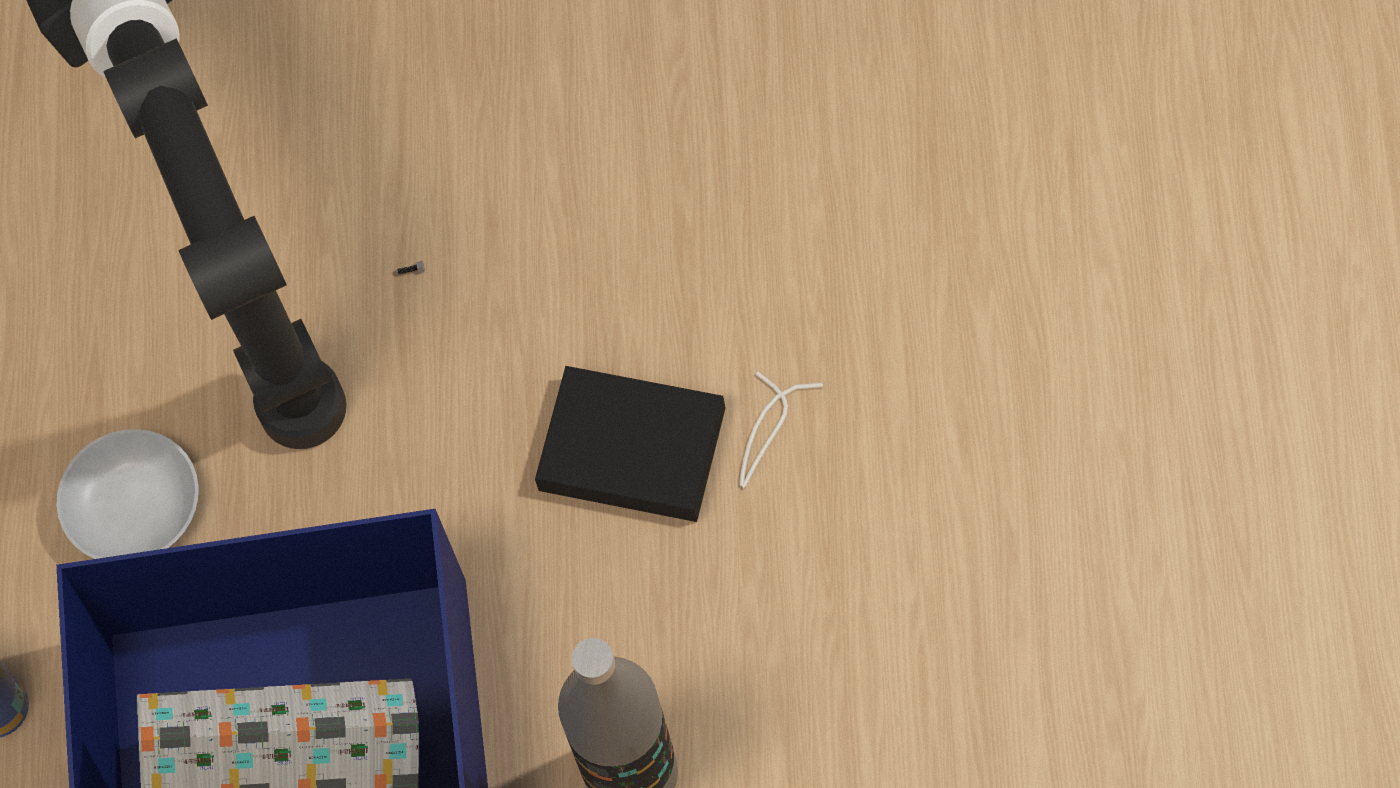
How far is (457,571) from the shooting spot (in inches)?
105.99

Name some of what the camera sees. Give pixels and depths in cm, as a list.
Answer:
- bowl (127,494): 279.7 cm

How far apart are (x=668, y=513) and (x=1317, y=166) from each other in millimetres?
631

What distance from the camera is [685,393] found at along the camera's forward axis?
2.767 m

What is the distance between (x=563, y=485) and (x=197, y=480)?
0.308 meters

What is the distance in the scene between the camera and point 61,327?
286.5cm

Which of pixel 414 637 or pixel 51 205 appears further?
pixel 51 205

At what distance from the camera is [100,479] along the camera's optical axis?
2802 mm

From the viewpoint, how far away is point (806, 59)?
2.910 m

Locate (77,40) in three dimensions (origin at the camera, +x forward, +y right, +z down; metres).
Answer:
(2.659, -0.498, -0.283)

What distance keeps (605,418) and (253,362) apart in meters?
0.303

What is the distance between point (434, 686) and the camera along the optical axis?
2713mm

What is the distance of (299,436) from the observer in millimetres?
2776

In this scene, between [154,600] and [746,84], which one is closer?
[154,600]

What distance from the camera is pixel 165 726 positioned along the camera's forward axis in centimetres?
250.2

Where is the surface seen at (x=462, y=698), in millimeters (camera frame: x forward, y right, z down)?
(2584, -184, 237)

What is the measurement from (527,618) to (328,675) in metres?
0.169
